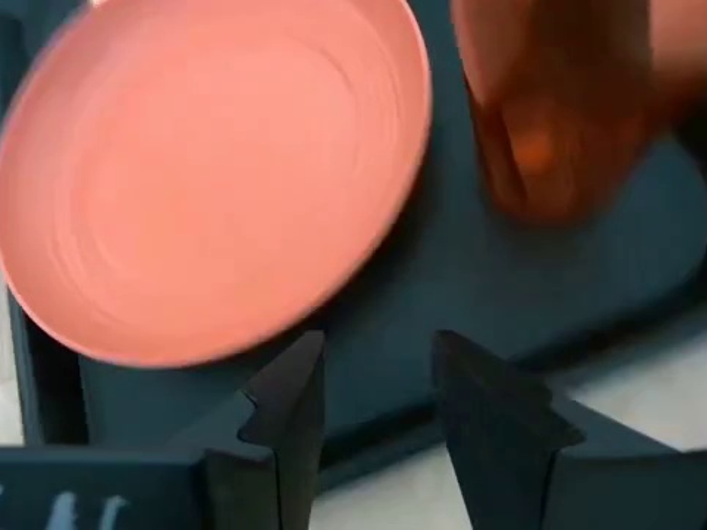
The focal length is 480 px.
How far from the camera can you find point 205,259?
233mm

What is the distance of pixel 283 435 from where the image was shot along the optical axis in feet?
0.197

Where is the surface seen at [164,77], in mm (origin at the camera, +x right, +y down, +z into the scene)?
(-119, -118, 292)

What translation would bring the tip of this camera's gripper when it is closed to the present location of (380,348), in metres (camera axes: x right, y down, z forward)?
(0.007, 0.018, 0.104)

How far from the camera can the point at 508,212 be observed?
21.6cm

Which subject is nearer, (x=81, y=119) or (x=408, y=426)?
(x=408, y=426)

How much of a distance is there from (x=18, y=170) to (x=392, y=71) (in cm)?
21.4

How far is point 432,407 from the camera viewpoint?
198 mm

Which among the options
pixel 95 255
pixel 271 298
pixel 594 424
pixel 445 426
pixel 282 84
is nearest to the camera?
pixel 594 424

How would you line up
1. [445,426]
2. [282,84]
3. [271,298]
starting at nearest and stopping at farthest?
[445,426]
[271,298]
[282,84]

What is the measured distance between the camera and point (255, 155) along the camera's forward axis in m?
0.255

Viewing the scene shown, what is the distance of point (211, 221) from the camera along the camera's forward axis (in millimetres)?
244

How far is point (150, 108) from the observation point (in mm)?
286

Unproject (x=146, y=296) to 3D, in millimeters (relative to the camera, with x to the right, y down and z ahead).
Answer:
(-100, 15, 225)

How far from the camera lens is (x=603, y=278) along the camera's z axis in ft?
0.660

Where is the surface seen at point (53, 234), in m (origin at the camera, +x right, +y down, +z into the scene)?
(-0.160, -0.016, 0.243)

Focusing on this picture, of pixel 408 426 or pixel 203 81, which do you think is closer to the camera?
pixel 408 426

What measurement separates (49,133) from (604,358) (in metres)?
0.311

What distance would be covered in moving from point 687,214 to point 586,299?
5.5 centimetres

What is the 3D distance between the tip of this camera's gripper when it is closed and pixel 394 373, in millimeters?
104

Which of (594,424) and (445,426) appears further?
(445,426)

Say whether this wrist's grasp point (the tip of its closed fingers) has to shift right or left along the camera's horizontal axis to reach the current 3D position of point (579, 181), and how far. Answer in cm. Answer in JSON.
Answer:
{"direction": "right", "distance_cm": 7.7}

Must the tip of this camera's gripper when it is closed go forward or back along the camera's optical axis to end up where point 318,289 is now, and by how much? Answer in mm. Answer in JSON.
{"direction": "forward", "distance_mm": 93}

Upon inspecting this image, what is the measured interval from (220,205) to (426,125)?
0.113 m

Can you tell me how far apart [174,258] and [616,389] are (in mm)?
206

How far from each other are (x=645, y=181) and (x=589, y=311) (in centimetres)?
6.4

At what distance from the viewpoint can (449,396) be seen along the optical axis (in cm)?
9.1
